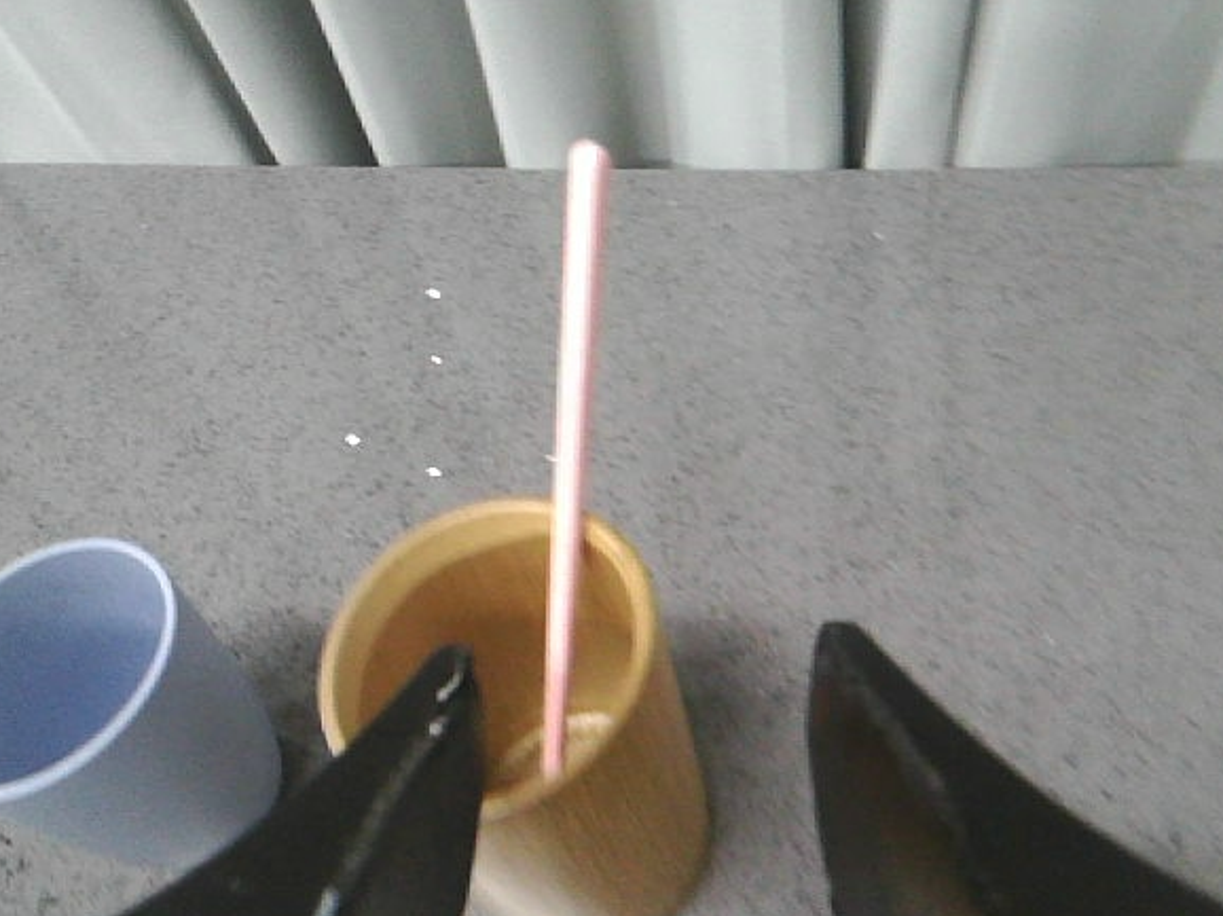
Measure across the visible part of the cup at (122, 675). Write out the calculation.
Physical span ≈ 9.5 cm
Endpoints: (122, 542), (122, 857)
Span in pixels = 857 - 542 = 315 px
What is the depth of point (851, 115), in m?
0.543
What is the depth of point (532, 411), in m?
0.467
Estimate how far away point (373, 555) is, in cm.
42.8
